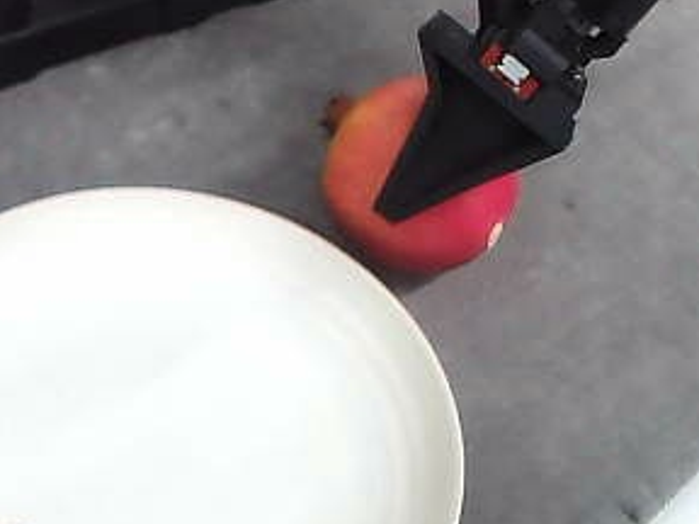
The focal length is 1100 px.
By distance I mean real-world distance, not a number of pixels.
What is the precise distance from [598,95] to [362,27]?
5.16 inches

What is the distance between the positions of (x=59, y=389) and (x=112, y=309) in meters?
0.039

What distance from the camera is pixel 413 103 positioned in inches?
17.14

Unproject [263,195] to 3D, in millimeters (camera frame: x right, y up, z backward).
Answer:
(-37, 29, -482)

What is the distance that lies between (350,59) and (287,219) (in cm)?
11.4

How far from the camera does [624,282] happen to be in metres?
0.507

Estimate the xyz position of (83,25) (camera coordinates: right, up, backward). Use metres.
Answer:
(-0.114, 0.102, -0.487)

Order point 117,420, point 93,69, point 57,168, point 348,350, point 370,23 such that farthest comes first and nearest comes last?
point 370,23, point 93,69, point 57,168, point 348,350, point 117,420

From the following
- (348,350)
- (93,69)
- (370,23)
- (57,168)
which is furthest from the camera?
(370,23)

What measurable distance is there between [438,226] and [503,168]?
39mm

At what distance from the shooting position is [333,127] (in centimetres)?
47.2

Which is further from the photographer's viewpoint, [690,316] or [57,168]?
[690,316]

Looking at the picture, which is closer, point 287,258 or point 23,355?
point 23,355

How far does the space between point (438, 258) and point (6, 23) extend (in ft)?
0.658

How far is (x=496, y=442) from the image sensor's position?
43.3 centimetres

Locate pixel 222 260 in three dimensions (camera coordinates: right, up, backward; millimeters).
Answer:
(-50, 0, -436)

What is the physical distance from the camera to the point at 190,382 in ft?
1.348

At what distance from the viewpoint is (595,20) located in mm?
393

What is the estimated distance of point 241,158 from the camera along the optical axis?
490 mm

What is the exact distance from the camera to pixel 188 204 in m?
0.434

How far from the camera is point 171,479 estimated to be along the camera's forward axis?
1.262ft

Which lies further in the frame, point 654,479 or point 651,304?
point 651,304
